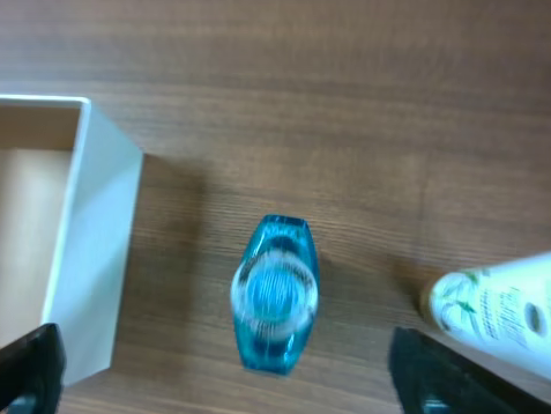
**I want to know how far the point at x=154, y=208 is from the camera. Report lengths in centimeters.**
31.9 cm.

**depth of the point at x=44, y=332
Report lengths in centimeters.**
8.0 cm.

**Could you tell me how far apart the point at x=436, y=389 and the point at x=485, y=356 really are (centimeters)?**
25.3 cm.

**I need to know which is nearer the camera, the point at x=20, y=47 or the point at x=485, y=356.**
The point at x=485, y=356.

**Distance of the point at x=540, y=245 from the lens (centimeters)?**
30.8 cm.

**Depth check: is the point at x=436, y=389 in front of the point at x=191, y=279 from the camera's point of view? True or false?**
True.

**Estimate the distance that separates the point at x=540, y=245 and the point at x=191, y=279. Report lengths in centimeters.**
27.3 cm.

